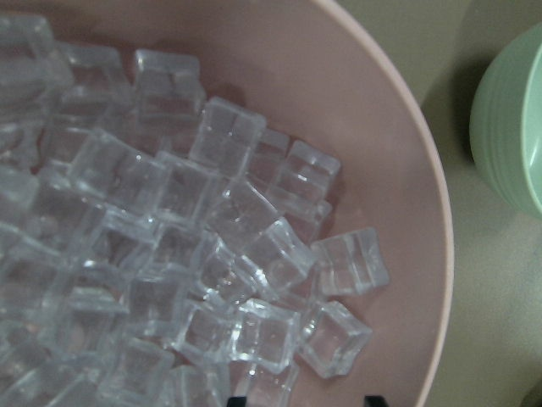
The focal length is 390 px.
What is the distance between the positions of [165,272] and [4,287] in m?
0.05

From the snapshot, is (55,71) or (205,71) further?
(205,71)

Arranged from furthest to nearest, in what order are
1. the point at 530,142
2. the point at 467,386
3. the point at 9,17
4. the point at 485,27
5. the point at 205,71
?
the point at 467,386, the point at 530,142, the point at 485,27, the point at 205,71, the point at 9,17

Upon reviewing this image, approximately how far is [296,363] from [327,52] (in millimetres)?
130

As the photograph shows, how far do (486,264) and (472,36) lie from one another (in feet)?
0.55

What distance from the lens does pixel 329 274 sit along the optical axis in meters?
0.17

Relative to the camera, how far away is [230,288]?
166 millimetres

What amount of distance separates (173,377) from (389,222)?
0.11 meters

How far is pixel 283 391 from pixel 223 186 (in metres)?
0.09

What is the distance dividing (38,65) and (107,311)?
0.09 metres

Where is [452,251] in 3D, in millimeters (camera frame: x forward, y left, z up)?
(142, -65, -18)

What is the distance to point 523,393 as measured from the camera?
14.00 inches

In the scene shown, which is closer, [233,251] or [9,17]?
[9,17]

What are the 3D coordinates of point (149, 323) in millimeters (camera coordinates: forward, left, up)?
(151, 47, -47)

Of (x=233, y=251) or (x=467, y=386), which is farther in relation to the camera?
(x=467, y=386)

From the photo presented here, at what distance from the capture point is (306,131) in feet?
0.54

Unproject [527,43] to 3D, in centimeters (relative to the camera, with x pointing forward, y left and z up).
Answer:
(21.7, -14.2, 8.8)

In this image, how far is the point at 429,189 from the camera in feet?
0.46

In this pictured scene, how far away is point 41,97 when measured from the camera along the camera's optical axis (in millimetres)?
130

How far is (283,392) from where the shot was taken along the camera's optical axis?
0.17m

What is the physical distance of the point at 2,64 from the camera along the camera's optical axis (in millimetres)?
120

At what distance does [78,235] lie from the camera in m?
0.14

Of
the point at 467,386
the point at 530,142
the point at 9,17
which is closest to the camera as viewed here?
the point at 9,17
